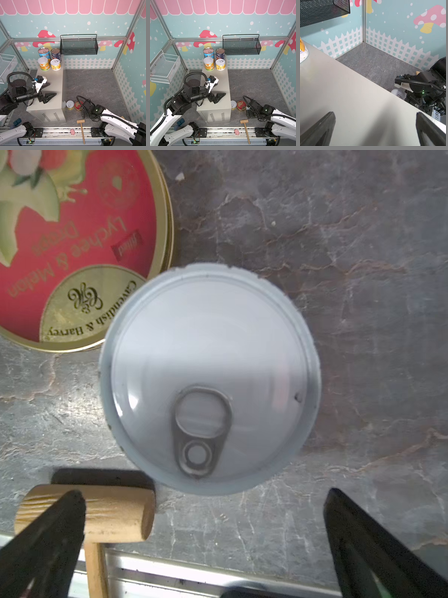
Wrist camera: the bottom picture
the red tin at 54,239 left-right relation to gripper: Left.
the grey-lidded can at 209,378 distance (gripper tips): 5 cm.
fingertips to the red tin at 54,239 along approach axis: 5 cm.
